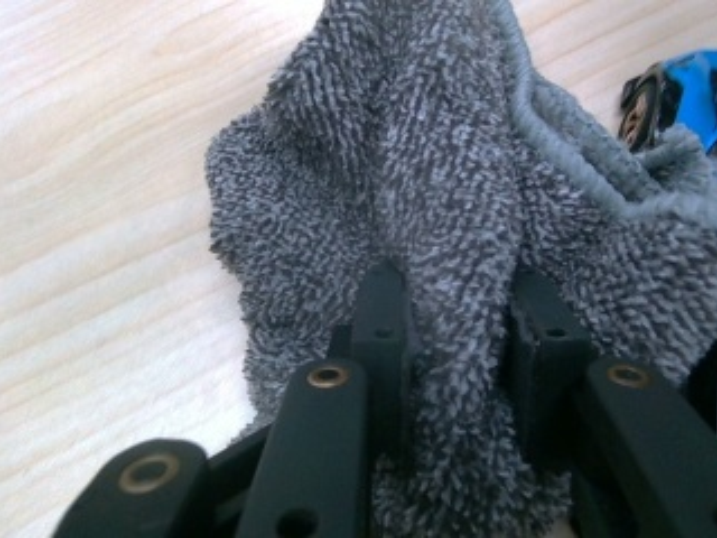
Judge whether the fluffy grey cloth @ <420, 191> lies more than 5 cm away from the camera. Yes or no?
Yes.
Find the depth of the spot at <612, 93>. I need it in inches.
Somewhere near 5.6 in.
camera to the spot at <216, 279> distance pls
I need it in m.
The camera is 0.134 m from the spot at <216, 279>.
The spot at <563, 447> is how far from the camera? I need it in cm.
Around 7.0 cm.
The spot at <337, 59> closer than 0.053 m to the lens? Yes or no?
No.
